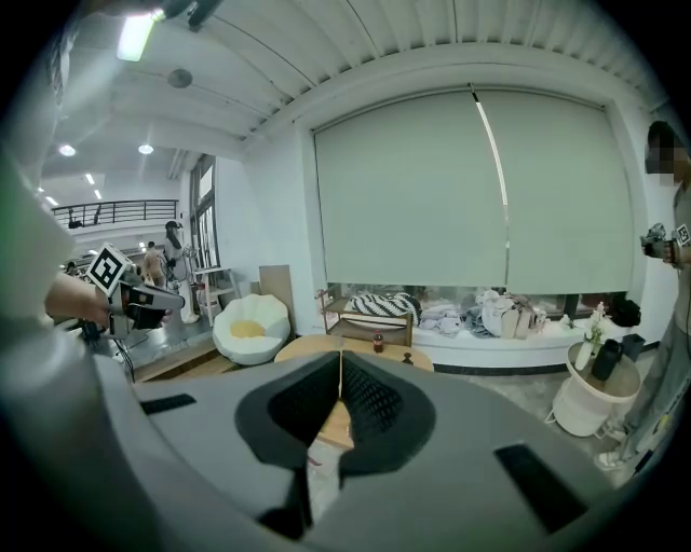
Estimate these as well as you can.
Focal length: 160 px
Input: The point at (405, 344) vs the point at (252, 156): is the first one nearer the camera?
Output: Yes.
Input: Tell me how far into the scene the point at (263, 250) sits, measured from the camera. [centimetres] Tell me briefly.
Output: Approximately 202 centimeters.
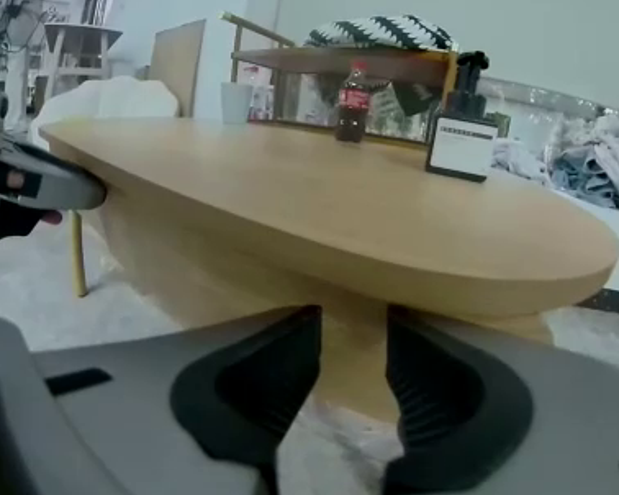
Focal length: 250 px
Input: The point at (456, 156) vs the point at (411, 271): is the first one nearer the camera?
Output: No.
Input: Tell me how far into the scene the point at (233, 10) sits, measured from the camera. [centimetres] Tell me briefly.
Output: Approximately 89 centimeters.
